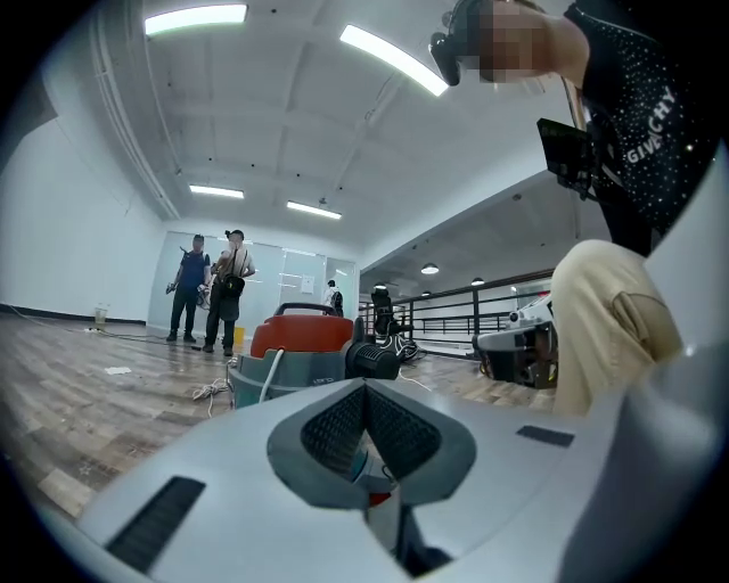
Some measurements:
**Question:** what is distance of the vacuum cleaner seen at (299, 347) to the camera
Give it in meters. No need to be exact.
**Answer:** 0.26 m

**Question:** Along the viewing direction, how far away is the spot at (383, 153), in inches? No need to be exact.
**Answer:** 118 in

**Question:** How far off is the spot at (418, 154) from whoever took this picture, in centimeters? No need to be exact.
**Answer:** 293 cm

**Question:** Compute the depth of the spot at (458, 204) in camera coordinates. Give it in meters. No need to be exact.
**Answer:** 2.42 m

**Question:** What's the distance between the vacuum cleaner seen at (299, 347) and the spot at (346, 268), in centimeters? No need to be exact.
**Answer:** 497 cm

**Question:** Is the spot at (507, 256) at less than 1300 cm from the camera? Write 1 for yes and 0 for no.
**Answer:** 1

